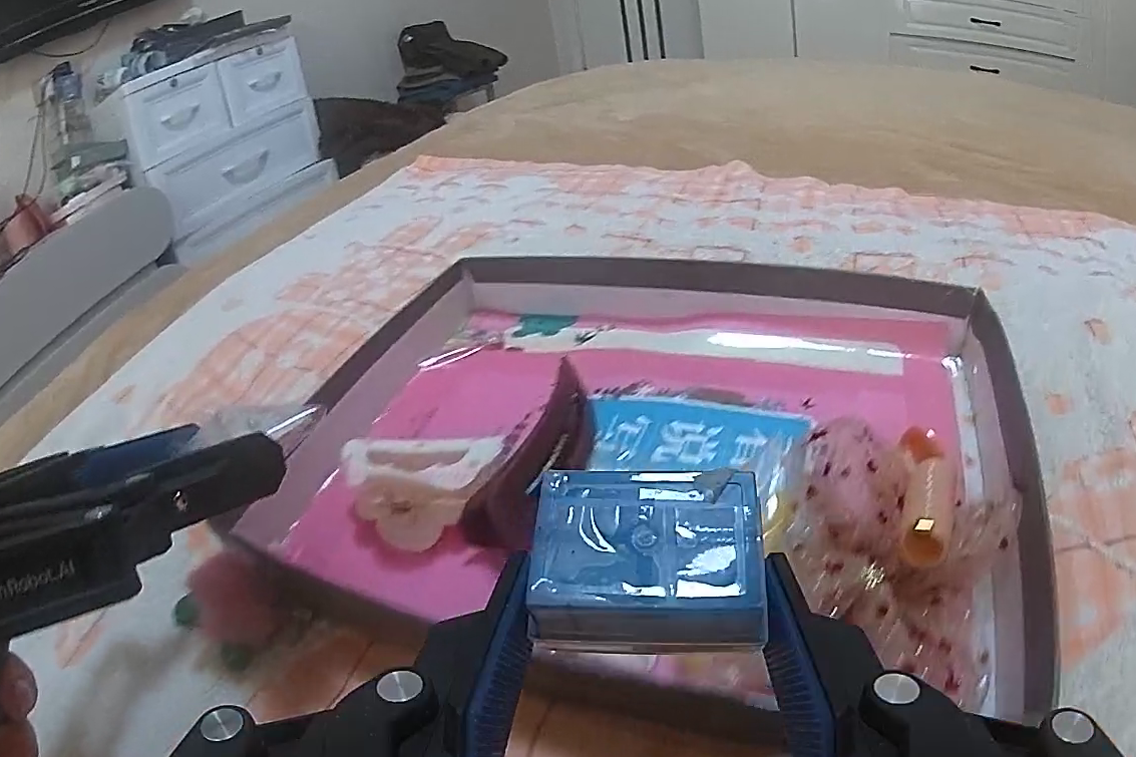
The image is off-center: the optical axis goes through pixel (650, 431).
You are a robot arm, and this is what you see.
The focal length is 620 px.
**Question:** Relative to the camera, what is the 3D location of the small blue packet? Give three values in cm along the axes x forward, y left, z up.
**Answer:** (10.3, 0.0, -2.5)

